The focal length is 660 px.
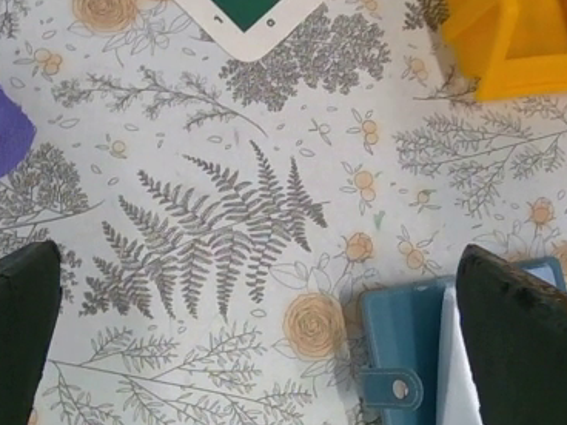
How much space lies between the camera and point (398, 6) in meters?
0.462

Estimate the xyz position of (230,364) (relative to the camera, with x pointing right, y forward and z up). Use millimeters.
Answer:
(-31, 388, -87)

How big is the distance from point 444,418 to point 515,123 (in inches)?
8.42

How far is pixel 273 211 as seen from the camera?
41.1 cm

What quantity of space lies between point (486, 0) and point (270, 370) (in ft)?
0.863

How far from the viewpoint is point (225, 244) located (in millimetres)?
399

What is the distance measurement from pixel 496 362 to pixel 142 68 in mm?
327

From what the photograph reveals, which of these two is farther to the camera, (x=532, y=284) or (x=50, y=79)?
(x=50, y=79)

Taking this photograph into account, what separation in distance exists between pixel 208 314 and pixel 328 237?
0.292 feet

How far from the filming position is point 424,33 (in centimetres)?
46.5

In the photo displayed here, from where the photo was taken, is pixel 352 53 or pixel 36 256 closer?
pixel 36 256

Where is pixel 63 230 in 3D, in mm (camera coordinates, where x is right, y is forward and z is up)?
(-125, 375, -10)

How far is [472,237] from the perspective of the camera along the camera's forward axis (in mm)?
446

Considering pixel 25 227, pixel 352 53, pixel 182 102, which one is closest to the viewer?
pixel 25 227

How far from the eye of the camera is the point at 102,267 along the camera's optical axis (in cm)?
37.7

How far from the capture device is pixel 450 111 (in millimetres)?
459

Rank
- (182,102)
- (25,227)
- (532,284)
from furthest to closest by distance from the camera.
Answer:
(182,102) → (25,227) → (532,284)

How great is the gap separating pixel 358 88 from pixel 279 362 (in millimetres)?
185

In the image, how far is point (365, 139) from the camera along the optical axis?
1.435 feet

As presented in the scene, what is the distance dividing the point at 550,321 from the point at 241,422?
0.307m

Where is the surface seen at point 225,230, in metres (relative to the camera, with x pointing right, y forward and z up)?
(-0.035, 0.401, -0.010)

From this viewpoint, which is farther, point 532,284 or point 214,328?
point 214,328

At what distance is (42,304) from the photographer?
0.137m
